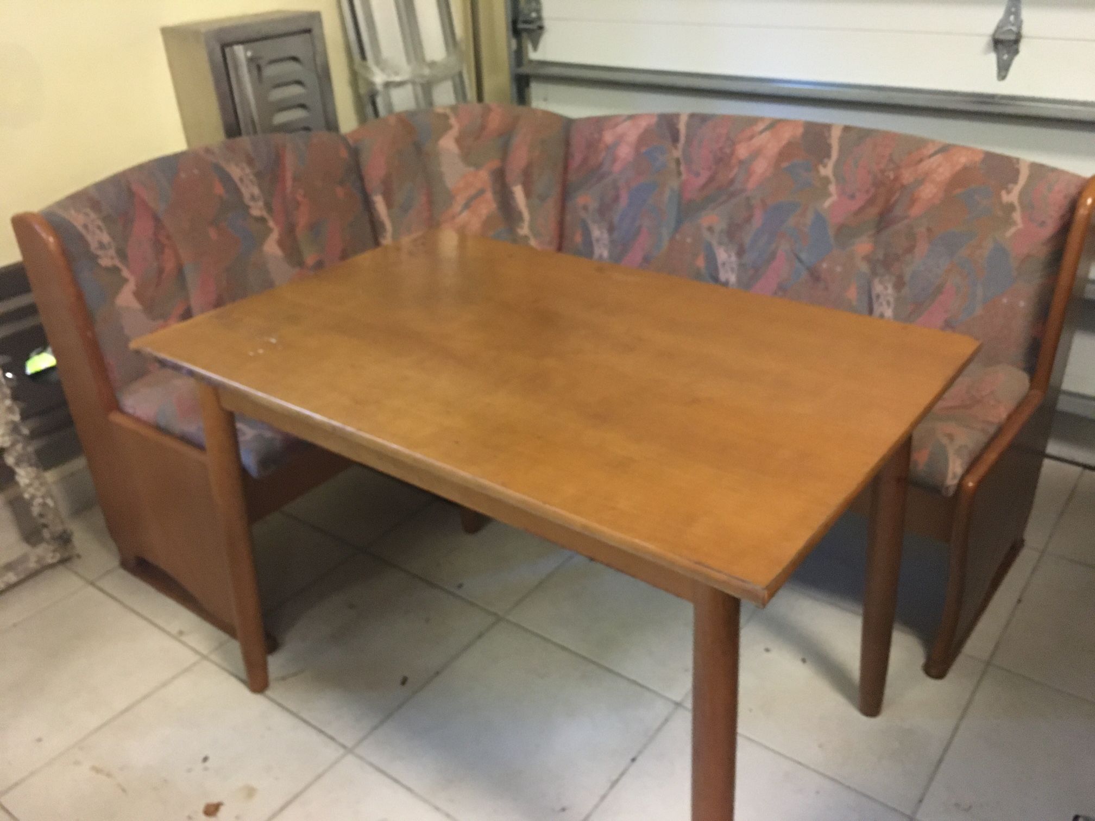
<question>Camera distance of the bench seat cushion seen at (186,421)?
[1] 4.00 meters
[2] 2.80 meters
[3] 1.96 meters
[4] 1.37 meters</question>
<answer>2</answer>
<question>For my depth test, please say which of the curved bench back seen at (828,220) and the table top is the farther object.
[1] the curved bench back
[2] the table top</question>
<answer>1</answer>
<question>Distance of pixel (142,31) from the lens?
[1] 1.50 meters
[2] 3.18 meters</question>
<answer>2</answer>
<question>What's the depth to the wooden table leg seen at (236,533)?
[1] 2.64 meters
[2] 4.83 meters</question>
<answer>1</answer>
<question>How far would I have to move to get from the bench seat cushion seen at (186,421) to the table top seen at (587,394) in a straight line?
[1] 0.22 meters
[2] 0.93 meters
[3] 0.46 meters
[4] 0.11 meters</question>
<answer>2</answer>
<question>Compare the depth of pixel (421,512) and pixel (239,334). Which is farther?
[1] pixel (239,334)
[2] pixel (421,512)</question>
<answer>2</answer>
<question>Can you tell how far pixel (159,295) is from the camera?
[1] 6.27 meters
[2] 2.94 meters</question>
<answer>2</answer>
